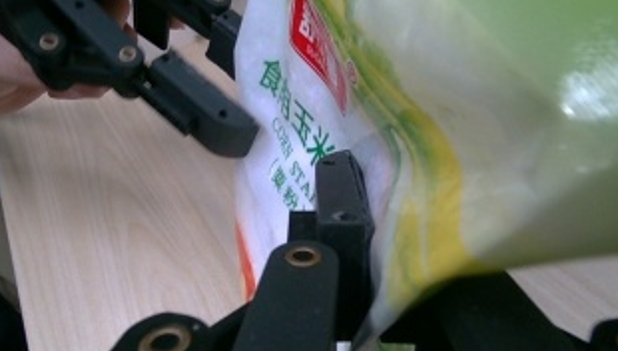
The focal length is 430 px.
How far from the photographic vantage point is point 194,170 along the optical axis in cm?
26.9

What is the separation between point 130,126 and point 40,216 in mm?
81

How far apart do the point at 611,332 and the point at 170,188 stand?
24.2cm

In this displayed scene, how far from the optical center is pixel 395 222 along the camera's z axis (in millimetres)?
75

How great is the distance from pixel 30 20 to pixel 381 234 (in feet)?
0.440

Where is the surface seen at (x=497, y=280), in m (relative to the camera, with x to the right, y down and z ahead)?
(0.027, 0.015, 0.063)

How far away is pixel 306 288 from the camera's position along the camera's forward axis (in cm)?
6.3

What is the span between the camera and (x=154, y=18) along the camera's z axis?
195 mm

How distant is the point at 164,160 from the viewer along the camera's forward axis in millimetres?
280

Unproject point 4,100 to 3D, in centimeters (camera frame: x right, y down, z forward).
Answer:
(-15.8, -3.9, 22.3)

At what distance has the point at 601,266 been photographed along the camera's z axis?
0.612 feet

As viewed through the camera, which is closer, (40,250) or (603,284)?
(603,284)

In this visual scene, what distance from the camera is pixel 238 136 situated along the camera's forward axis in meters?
0.144

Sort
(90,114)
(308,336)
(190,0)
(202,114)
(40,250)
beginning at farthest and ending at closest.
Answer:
(90,114) > (40,250) > (190,0) > (202,114) > (308,336)

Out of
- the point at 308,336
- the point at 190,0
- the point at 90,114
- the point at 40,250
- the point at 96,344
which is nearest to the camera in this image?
the point at 308,336

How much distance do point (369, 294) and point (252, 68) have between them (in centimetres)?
9.4

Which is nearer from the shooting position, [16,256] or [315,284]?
[315,284]

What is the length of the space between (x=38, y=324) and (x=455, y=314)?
23.9 centimetres

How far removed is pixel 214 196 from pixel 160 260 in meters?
0.046

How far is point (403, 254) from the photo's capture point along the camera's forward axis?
72 mm

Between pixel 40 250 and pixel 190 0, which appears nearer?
pixel 190 0

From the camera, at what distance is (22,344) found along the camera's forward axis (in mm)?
329

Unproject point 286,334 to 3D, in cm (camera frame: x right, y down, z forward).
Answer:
(-0.3, 2.0, 5.5)
